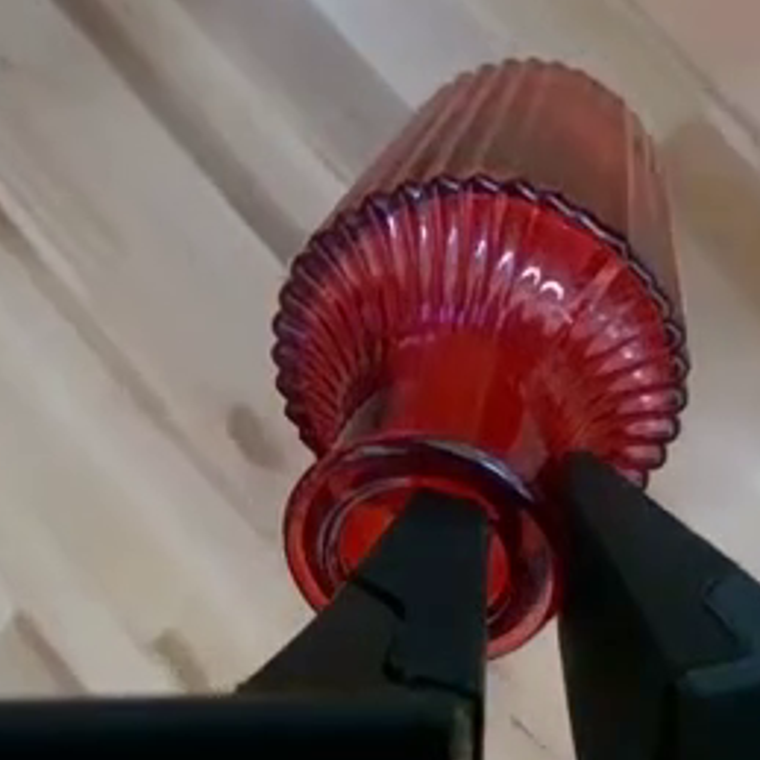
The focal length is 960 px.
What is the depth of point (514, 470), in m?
0.099
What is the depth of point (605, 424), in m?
0.127
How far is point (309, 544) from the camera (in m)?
0.102
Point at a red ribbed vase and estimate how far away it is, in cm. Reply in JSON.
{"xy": [479, 333], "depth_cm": 12.3}
